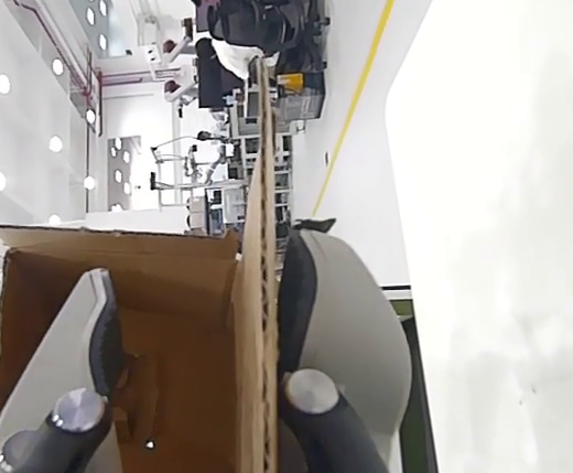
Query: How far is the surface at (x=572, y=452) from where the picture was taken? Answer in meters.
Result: It's roughly 0.33 metres from the lens.
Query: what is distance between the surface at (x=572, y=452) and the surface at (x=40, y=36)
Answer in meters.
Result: They're about 7.56 metres apart.
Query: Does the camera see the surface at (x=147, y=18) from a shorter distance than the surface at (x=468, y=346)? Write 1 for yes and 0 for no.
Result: 0
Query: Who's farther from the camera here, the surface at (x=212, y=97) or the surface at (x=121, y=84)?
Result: The surface at (x=121, y=84) is farther.
